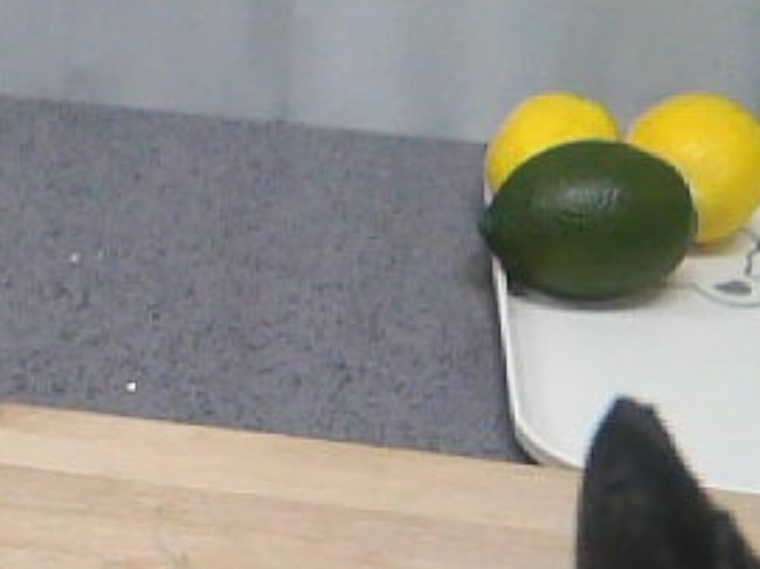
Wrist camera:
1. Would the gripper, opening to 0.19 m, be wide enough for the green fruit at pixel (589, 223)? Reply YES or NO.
YES
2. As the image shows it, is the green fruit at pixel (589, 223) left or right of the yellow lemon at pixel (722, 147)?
left
